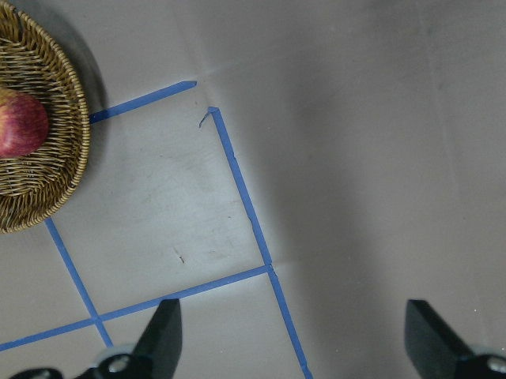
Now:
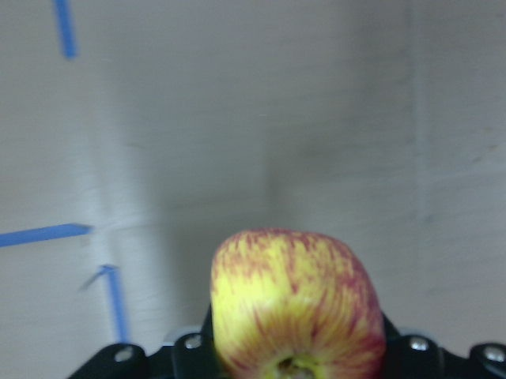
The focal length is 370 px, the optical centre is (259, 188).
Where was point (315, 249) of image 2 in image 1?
moved
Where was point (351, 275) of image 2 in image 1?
moved
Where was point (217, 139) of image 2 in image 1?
out of view
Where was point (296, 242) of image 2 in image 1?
moved
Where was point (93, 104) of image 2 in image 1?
out of view
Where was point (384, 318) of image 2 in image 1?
on the gripper
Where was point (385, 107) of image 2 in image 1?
out of view
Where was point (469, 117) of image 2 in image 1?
out of view
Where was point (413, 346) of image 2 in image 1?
on the gripper
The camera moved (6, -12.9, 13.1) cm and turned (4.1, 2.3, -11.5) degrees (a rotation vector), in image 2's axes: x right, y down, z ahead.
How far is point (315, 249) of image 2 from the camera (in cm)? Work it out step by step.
Match in image 1: it moved, so can't triangulate
Depth by eye ≈ 11.8 cm
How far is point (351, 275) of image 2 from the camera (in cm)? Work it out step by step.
Match in image 1: it moved, so can't triangulate
Depth by eye ≈ 11.5 cm
